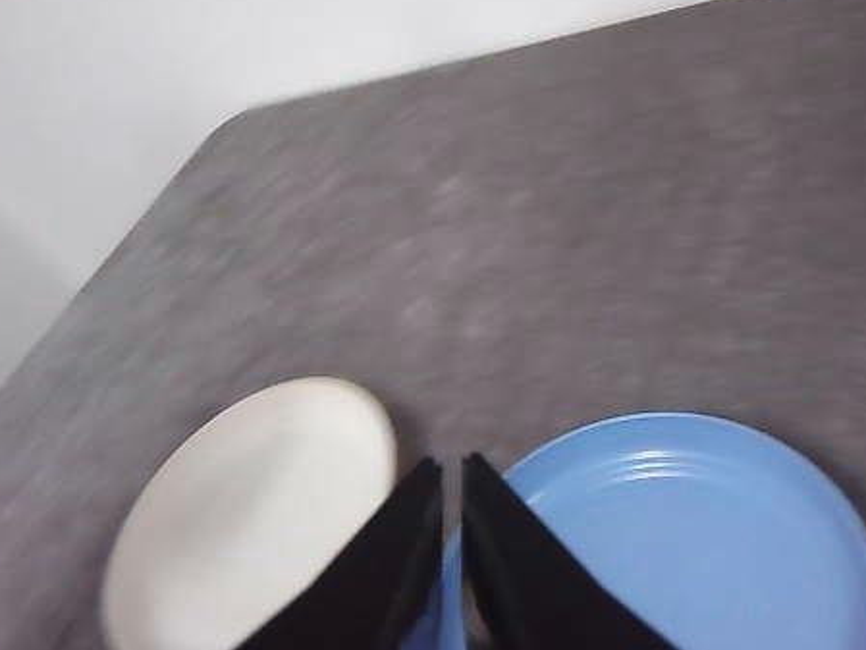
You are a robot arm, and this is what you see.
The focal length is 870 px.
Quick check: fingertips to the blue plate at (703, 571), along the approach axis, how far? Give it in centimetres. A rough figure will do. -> 21 centimetres
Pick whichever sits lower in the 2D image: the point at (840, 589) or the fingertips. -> The point at (840, 589)
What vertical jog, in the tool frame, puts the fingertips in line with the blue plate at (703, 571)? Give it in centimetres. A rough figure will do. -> Down by 19 centimetres
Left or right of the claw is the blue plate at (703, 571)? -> Right
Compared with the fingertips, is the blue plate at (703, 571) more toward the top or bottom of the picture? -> Bottom
